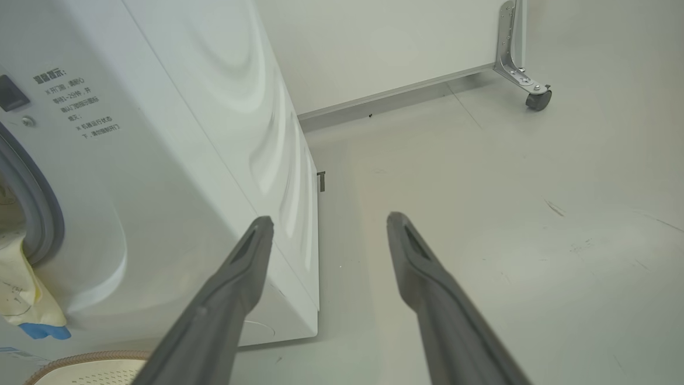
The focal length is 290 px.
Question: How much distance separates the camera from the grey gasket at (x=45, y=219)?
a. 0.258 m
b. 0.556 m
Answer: a

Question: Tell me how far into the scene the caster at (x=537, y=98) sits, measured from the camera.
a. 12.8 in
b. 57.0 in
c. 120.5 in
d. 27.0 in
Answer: d

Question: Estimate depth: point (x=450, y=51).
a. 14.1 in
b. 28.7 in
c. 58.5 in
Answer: b

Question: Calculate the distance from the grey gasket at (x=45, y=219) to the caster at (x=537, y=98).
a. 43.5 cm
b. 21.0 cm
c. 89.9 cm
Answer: c

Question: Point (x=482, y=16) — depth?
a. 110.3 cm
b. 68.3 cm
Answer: b

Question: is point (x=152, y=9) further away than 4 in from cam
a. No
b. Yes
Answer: b

